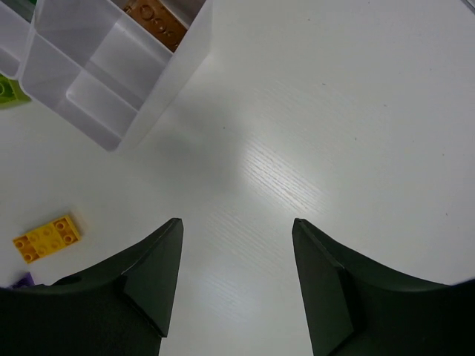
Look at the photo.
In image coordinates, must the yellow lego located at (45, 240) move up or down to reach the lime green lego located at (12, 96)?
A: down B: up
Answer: B
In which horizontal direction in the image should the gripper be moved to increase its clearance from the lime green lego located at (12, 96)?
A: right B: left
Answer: A
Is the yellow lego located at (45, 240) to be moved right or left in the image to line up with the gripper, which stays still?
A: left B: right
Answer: B
